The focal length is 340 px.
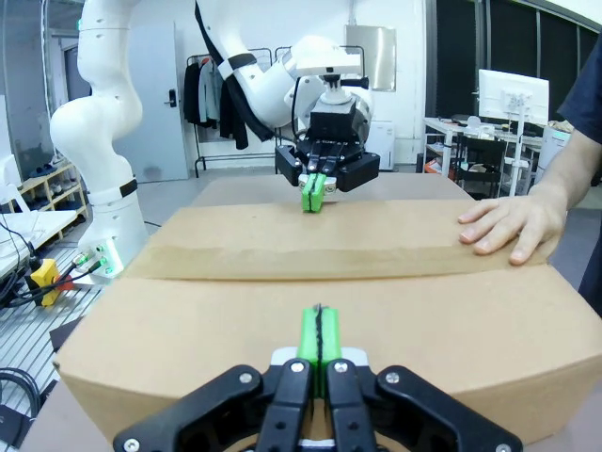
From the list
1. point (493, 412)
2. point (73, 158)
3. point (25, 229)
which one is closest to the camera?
point (493, 412)

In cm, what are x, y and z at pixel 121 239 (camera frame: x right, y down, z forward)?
(-38.8, 1.0, 65.2)

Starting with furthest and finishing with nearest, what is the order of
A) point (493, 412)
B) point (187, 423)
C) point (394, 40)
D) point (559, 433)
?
point (394, 40), point (559, 433), point (493, 412), point (187, 423)

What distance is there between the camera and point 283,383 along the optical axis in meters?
0.105

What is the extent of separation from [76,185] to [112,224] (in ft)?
10.260

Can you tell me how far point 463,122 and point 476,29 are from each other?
6.162ft

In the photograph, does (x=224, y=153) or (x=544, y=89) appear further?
(x=224, y=153)

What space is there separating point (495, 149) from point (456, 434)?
283.7 cm

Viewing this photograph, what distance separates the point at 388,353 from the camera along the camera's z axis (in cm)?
16.3

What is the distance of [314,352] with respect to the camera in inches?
4.96

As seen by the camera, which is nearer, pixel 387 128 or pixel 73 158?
pixel 73 158

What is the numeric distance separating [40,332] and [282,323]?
60.8 centimetres

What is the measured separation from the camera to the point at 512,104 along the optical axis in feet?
7.570

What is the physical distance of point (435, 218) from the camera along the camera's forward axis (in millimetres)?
315

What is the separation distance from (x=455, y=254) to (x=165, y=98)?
3836 mm

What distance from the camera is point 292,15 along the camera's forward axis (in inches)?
130.92

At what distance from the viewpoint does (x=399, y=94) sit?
371.4 cm

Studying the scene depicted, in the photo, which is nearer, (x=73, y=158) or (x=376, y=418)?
(x=376, y=418)

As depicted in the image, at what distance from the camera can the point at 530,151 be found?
2.654 meters

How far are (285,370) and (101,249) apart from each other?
68.6 centimetres

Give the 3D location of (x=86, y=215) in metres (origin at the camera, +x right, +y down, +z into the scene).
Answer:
(-2.232, -0.207, 2.970)

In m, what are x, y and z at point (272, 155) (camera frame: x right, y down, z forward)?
(-0.357, -0.947, 3.931)

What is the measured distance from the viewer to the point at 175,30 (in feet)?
10.793
